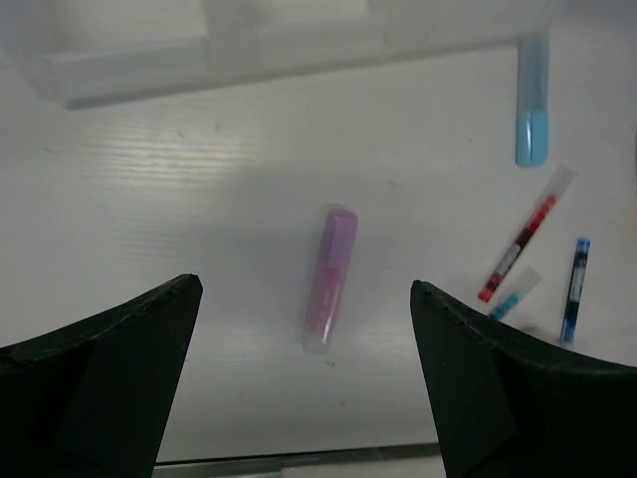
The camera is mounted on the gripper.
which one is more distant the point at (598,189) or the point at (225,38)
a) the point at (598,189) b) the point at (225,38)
a
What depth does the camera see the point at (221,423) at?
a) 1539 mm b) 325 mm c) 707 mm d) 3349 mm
b
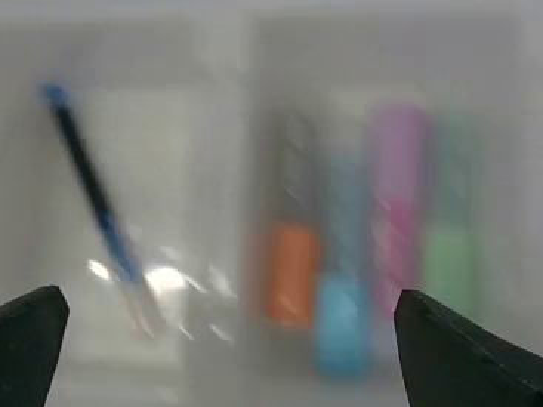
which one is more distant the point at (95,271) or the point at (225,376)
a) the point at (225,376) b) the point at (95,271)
b
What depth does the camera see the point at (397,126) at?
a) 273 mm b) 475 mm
a
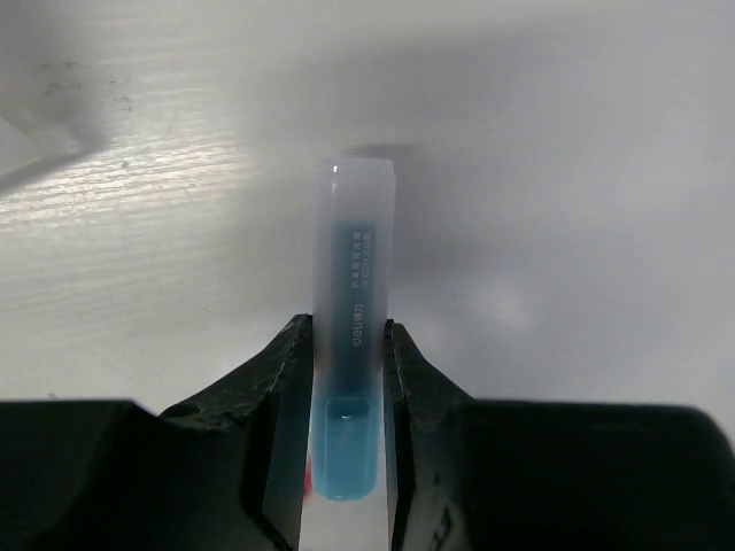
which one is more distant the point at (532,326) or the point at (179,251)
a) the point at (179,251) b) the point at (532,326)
b
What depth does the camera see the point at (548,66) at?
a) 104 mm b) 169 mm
b
